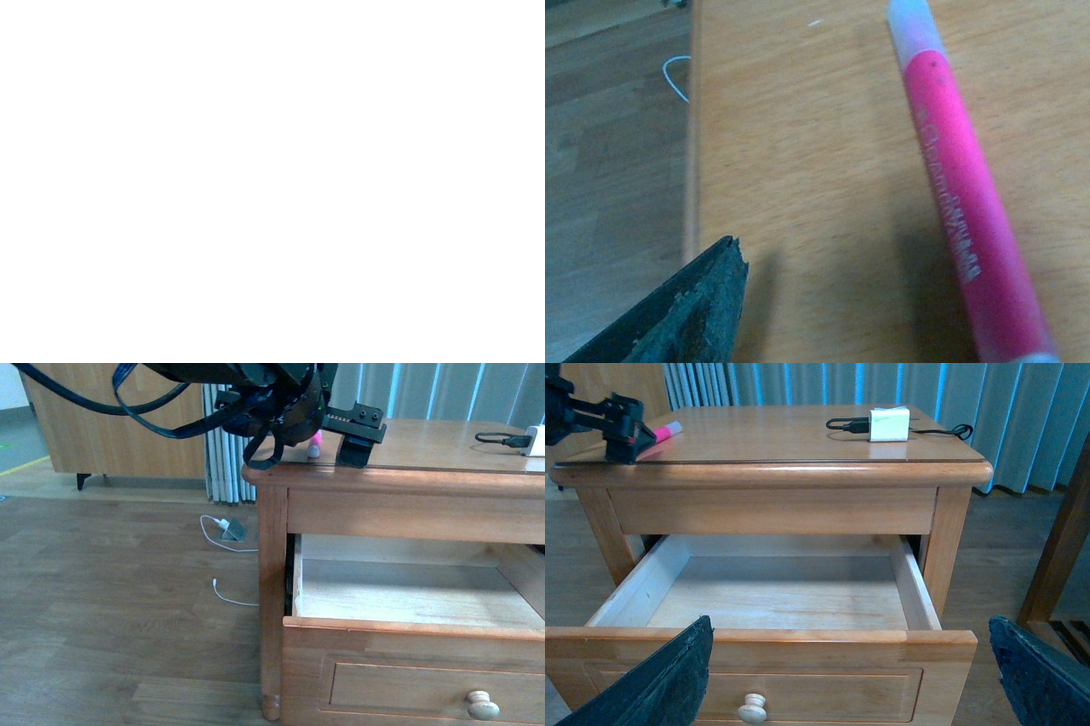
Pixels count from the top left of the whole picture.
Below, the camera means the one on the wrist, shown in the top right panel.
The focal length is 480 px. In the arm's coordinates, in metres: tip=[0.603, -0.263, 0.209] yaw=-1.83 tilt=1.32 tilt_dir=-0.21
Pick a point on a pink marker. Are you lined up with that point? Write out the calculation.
Pink marker: at (967, 208)
Going straight down, the gripper lands at: (939, 313)
Gap right in the picture ≈ 0.010 m
Gap up in the picture ≈ 0.017 m
Picture right, in the arm's axes = (cos(yaw), sin(yaw)) = (cos(-1.83), sin(-1.83)) = (-0.256, -0.967)
Picture up, in the arm's axes = (-sin(yaw), cos(yaw)) = (0.967, -0.256)
Move = gap right × picture right + gap up × picture up = 0.010 × (-0.256, -0.967) + 0.017 × (0.967, -0.256) = (0.014, -0.014) m
Goal = tip + move = (0.603, -0.263) + (0.014, -0.014) = (0.617, -0.277) m
Length of the move = √(0.014² + (-0.014)²) = 0.01980 m
Lined up (within 0.02 m)? 0.01980 < 0.02, so yes
